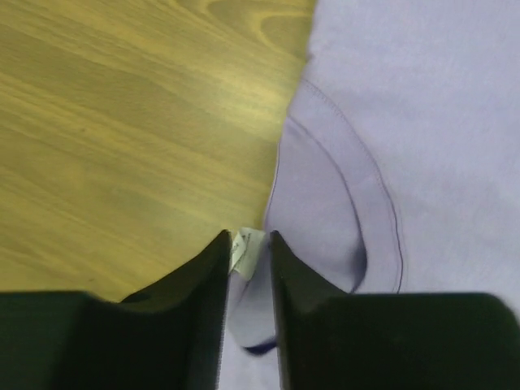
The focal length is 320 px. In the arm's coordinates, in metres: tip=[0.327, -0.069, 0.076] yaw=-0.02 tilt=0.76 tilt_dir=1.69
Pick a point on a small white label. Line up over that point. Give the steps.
Small white label: at (252, 236)
Where the gripper would land: (266, 210)
Error right in the image ≈ -0.008 m
Error up in the image ≈ -0.014 m
Image right, in the arm's axes = (cos(yaw), sin(yaw)) = (cos(-0.02), sin(-0.02)) = (1.000, -0.020)
Image up, in the arm's axes = (-sin(yaw), cos(yaw)) = (0.020, 1.000)
Move = error right × image right + error up × image up = -0.008 × (1.000, -0.020) + (-0.014) × (0.020, 1.000) = (-0.008, -0.014) m
New position = tip + move = (0.327, -0.069) + (-0.008, -0.014) = (0.319, -0.083) m
Length of the move = √((-0.008)² + (-0.014)²) = 0.016 m
Lined up before moving (within 0.02 m)? 0.016 < 0.02, so yes
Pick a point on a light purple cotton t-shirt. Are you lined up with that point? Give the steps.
Light purple cotton t-shirt: at (396, 194)
Where the gripper would land: (266, 210)
Error right in the image ≈ 0.083 m
Error up in the image ≈ 0.012 m
Image right, in the arm's axes = (cos(yaw), sin(yaw)) = (cos(-0.02), sin(-0.02)) = (1.000, -0.020)
Image up, in the arm's axes = (-sin(yaw), cos(yaw)) = (0.020, 1.000)
Move = error right × image right + error up × image up = 0.083 × (1.000, -0.020) + 0.012 × (0.020, 1.000) = (0.083, 0.010) m
New position = tip + move = (0.327, -0.069) + (0.083, 0.010) = (0.410, -0.059) m
Length of the move = √(0.083² + 0.010²) = 0.084 m
Lined up (within 0.02 m)? 0.084 ≥ 0.02, so no
